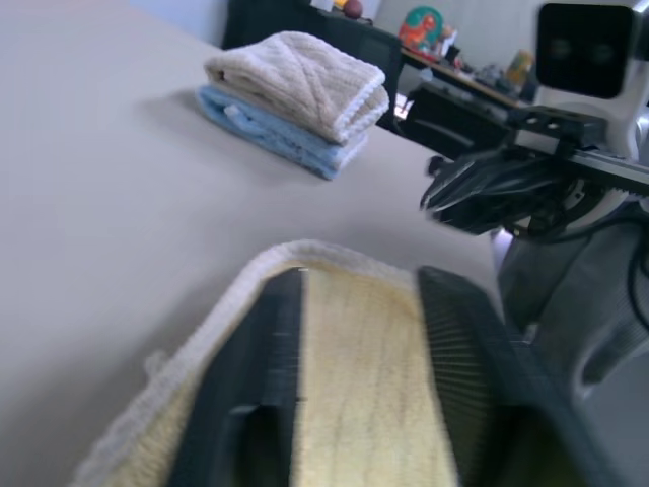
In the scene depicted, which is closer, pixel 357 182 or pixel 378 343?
pixel 378 343

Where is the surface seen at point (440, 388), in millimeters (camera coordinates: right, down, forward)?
(23, 27, 77)

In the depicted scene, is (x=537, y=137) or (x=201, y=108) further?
(x=201, y=108)

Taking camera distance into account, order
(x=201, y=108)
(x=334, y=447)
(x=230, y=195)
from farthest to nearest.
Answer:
(x=201, y=108), (x=230, y=195), (x=334, y=447)

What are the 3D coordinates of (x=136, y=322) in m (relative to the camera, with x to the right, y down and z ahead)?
(-0.090, 0.036, 0.192)

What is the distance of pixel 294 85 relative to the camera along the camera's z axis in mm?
369

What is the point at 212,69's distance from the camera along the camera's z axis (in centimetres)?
38.4

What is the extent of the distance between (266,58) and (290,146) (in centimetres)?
9.1

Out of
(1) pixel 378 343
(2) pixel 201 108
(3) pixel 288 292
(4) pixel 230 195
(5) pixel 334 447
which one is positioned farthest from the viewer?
(2) pixel 201 108

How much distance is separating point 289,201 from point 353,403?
0.19 meters

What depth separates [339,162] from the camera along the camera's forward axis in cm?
39.4

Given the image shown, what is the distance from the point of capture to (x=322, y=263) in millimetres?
246

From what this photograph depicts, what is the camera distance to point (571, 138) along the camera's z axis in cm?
17.4

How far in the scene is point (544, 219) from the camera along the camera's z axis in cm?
18.7

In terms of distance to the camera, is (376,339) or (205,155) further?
(205,155)

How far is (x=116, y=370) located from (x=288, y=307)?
13.1 cm

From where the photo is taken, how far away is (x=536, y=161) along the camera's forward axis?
18.2cm

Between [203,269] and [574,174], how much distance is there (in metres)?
0.20

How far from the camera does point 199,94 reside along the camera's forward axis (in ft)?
1.32

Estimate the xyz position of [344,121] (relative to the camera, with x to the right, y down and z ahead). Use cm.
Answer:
(2.0, -11.7, 37.0)

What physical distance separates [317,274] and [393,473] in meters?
0.12

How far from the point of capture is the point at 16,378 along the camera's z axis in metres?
0.15

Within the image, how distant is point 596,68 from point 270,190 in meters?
0.24
